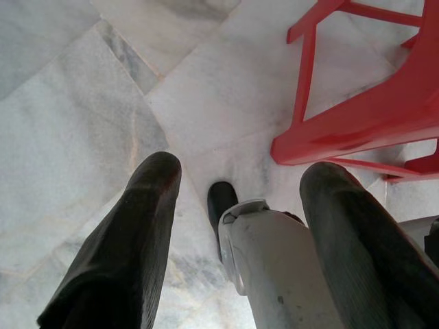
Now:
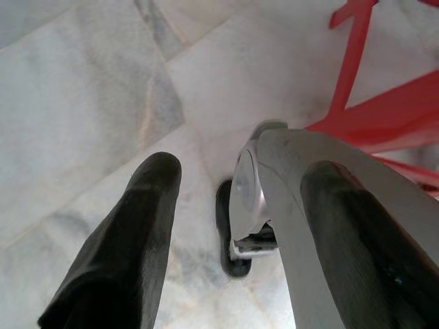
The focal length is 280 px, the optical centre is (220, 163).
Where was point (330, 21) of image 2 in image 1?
[287, 37]
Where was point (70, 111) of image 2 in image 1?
[65, 150]
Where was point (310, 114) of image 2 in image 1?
[279, 123]
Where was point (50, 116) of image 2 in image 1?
[48, 158]
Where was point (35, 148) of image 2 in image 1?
[39, 188]
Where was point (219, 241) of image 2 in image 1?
[213, 247]
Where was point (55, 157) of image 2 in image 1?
[58, 193]
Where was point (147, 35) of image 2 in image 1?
[124, 73]
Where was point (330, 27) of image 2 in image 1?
[288, 42]
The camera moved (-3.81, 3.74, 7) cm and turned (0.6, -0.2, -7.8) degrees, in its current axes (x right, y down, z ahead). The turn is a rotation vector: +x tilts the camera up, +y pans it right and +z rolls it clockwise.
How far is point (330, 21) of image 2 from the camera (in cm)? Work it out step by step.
Match in image 1: (287, 37)
Lens distortion: small
Without the rotation = (287, 37) rotated by (-0.6, 0.2, 7.8) degrees = (304, 51)
Disparity in y = 51 − 21 = 30 px
Pixels from centre = 51 − 163 = -112 px
Depth = (focal length × move down − pixels from centre × move ahead) ÷ disparity = (280 × 3.74 − (-112) × 7) ÷ 30 = (1047.2 − (-784)) ÷ 30 = 1831.2 ÷ 30 = 61.0 cm
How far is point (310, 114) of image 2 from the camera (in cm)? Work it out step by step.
Match in image 1: (279, 123)
Lens distortion: small
Without the rotation = (279, 123) rotated by (-0.6, 0.2, 7.8) degrees = (285, 134)
Disparity in x = 285 − 310 = -25 px
Pixels from centre = 285 − 220 = 65 px
Depth = (focal length × move right − pixels from centre × move ahead) ÷ disparity = (280 × (-3.81) − 65 × 7) ÷ (-25) = (-1066.8 − 455) ÷ (-25) = -1521.8 ÷ (-25) = 60.9 cm
